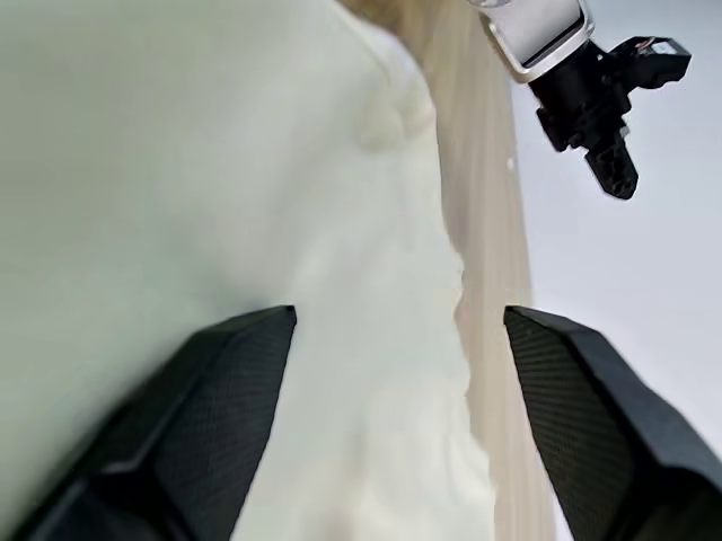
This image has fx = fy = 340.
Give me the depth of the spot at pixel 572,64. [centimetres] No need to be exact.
26 cm
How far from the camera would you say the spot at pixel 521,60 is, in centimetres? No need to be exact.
25 cm
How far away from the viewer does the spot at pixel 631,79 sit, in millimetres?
260 mm
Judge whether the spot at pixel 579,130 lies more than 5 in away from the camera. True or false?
True
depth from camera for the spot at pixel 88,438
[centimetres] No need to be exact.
7 cm
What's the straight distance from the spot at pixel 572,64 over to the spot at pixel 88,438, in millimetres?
344 mm
